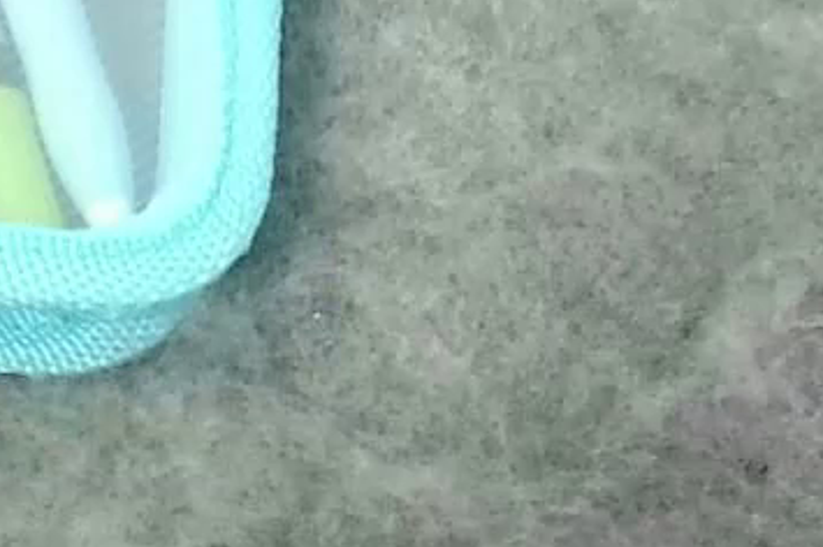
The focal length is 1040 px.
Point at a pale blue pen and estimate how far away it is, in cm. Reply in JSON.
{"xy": [54, 61], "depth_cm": 15.3}
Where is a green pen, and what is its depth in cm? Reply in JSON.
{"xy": [5, 154], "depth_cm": 15.1}
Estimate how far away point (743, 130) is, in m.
0.16
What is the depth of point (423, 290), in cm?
15.3
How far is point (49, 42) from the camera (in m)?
0.15
